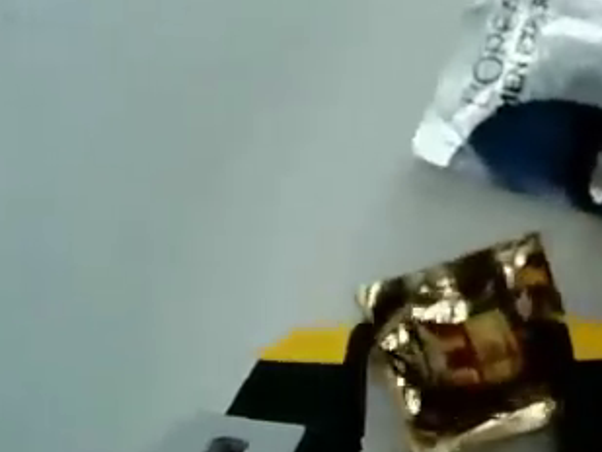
Prompt: In this image, is the spot at pixel <412, 437> over 300 millimeters away from the camera?
Response: Nope

Prompt: The spot at pixel <525, 147> and the spot at pixel <322, 0>: which one is nearer to the camera?
Response: The spot at pixel <525, 147>

Prompt: At what distance from the camera does the spot at pixel <386, 55> appear?
Response: 146 millimeters

Prompt: What is the true 3D distance from the spot at pixel <410, 267> to the spot at pixel <322, 0>?
Response: 119 millimeters

Prompt: how far away is the spot at pixel <351, 232> from the camera in this shot
Response: 139 millimeters

Prompt: depth from camera for the spot at pixel <330, 162>
Response: 146 millimeters

